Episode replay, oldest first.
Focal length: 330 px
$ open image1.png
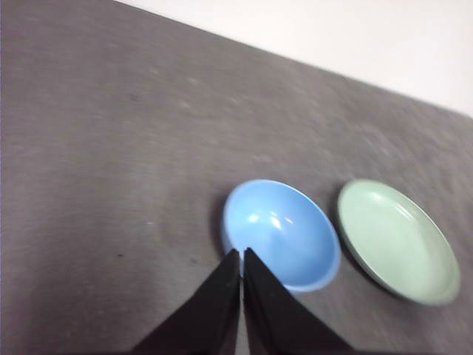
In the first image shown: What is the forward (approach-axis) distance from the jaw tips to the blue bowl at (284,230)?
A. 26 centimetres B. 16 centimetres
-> A
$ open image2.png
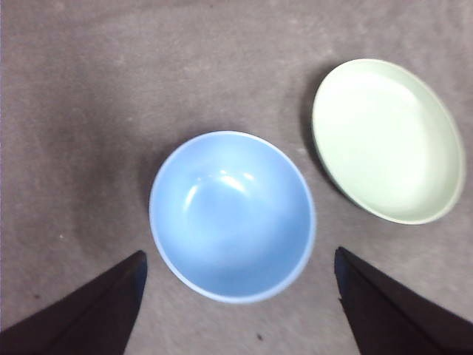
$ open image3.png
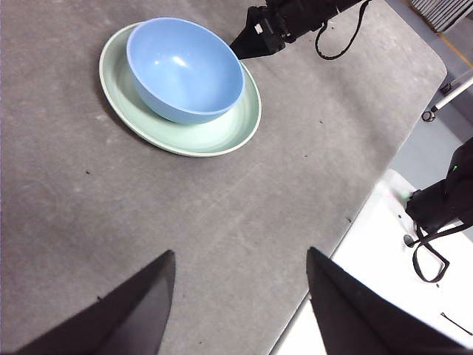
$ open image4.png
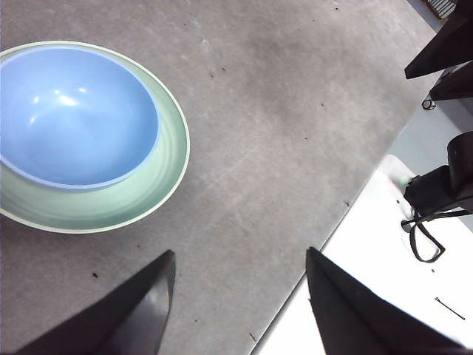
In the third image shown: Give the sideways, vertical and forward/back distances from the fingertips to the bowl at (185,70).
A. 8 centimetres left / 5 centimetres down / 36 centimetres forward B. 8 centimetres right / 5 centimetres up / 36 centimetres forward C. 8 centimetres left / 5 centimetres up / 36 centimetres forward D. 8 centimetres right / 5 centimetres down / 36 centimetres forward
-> C
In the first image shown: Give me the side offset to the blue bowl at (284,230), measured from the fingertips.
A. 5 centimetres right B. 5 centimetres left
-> A
